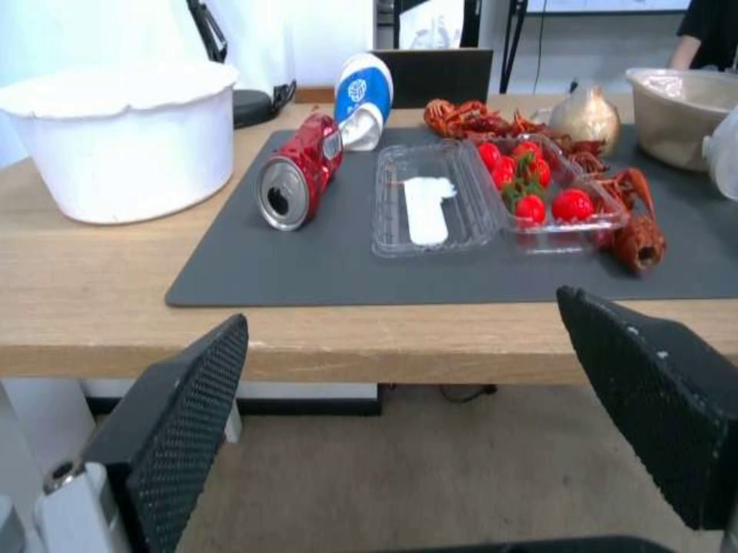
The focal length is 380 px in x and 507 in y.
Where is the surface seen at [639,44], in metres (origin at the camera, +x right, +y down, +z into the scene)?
(1.931, -1.253, 2.626)

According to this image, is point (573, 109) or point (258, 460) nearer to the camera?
point (573, 109)

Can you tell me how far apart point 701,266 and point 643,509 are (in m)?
0.940

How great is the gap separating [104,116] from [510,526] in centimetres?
104.7

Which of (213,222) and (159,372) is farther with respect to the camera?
(213,222)

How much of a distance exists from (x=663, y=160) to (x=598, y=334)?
50.1 centimetres

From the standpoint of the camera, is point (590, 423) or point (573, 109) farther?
point (590, 423)

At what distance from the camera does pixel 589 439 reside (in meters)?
1.135

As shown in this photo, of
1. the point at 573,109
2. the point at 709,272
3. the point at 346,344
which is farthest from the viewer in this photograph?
the point at 573,109

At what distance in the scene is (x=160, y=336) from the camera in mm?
259

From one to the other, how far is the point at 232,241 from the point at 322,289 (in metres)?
0.113

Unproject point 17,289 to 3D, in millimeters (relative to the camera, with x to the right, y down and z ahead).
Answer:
(-286, 5, 306)

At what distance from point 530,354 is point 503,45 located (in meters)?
2.702

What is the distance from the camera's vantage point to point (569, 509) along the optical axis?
986mm

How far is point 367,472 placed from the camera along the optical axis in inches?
42.09

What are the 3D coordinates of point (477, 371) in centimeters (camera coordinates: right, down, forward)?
(7.1, 4.4, 24.2)

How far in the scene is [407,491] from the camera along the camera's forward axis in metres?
1.027

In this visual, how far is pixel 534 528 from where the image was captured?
952 mm

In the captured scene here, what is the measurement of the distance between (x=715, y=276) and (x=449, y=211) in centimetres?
21.6

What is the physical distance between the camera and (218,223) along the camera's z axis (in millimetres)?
379

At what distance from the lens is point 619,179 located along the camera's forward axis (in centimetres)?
34.8

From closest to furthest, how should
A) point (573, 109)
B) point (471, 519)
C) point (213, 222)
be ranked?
1. point (213, 222)
2. point (573, 109)
3. point (471, 519)

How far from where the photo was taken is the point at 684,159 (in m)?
0.449
